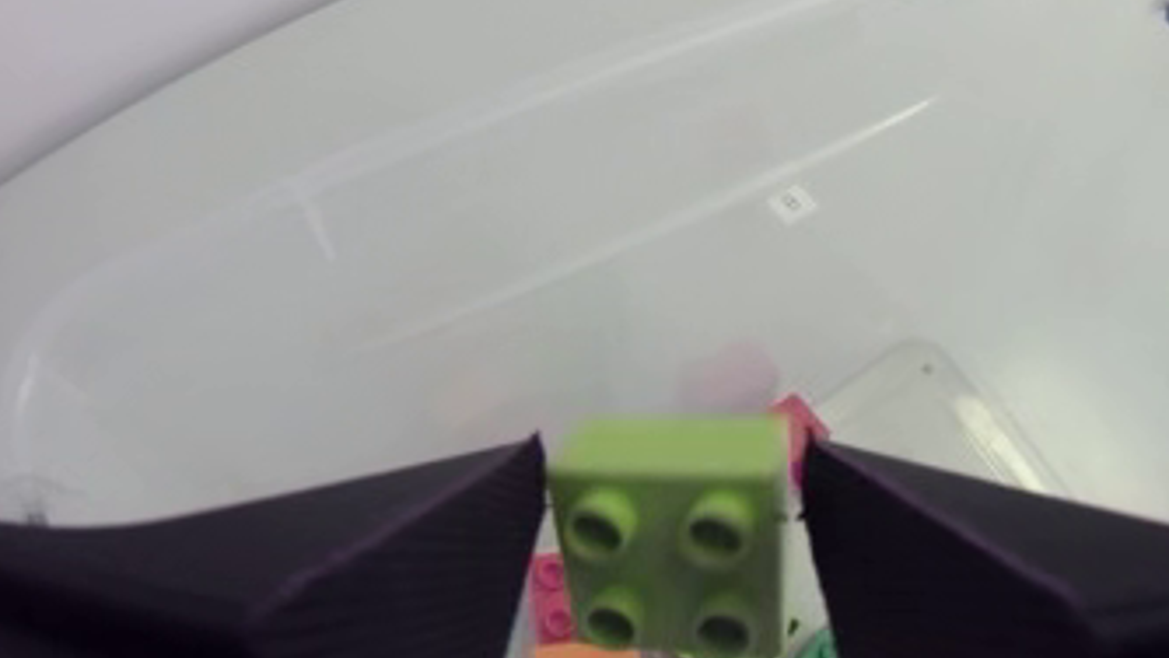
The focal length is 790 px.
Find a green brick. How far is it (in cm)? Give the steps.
Location: (670, 498)
Opposite edges: (561, 539), (782, 539)
Span in the image = 782 − 561 = 221 px
Physical span ≈ 2.9 cm
Distance from the camera = focal length × physical span / span in the image = 790 × 2.9 / 221 = 10.4 cm
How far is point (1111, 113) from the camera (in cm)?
21.0
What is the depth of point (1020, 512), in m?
0.065
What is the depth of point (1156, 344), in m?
0.309
